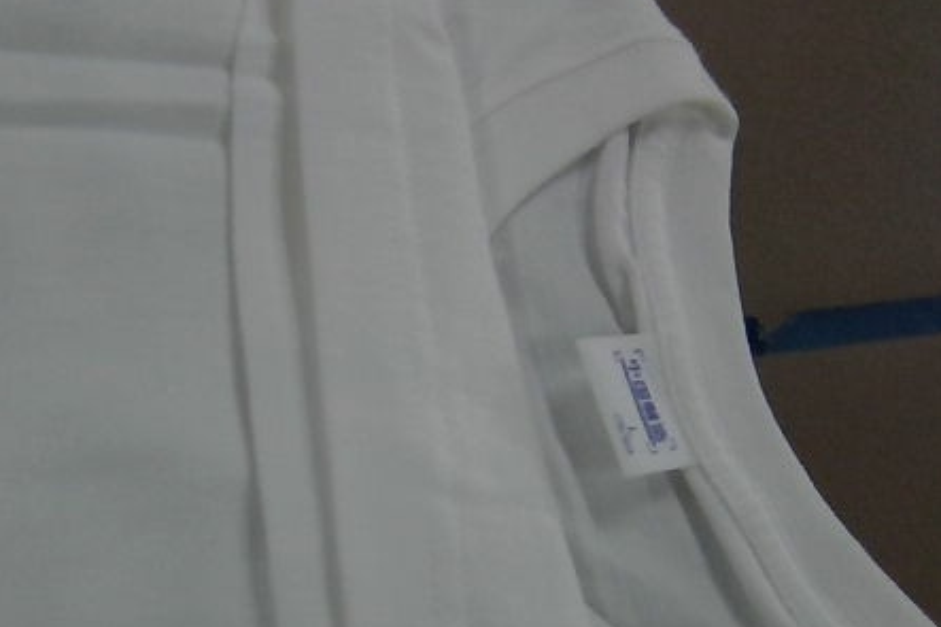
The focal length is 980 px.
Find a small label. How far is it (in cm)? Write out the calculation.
Pixel: (625, 381)
Opposite edges: (614, 336), (655, 470)
Apparent size = sqrt((655 - 614)^2 + (470 - 336)^2) = 140 px
True size: about 3.0 cm
Distance = focal length * true size / apparent size = 980 * 3.0 / 140 = 21.0 cm
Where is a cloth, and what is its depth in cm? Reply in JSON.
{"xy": [177, 579], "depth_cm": 16.7}
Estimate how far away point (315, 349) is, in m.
0.189
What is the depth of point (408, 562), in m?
0.178
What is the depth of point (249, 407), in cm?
18.1
